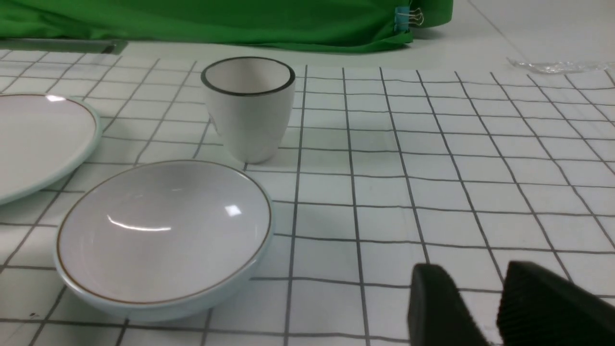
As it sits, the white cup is 7.9 cm tall.
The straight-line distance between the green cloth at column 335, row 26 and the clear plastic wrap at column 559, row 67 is 31.2 cm.
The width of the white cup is 6.9 cm.
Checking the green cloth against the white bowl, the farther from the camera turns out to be the green cloth.
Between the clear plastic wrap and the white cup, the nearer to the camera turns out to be the white cup.
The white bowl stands 4.6 cm high.
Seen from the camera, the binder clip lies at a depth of 61.1 cm.
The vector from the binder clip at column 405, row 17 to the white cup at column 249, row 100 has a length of 36.6 cm.
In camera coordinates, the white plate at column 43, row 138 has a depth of 40.6 cm.
